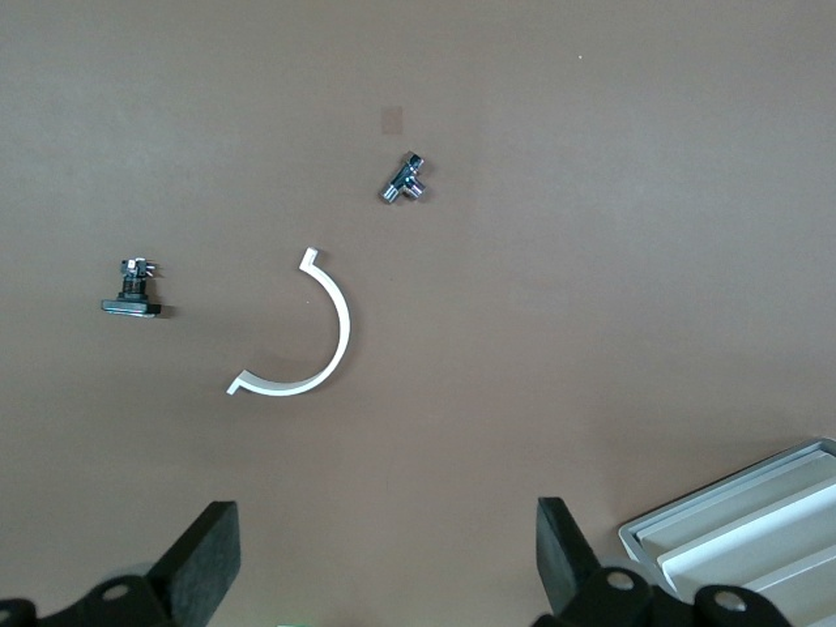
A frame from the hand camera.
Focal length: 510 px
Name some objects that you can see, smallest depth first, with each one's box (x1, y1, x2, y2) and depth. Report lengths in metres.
- gray plastic tray: [619, 439, 836, 627]; 0.534 m
- shiny metal tee fitting: [380, 153, 426, 204]; 0.553 m
- white curved plastic part: [227, 247, 350, 396]; 0.588 m

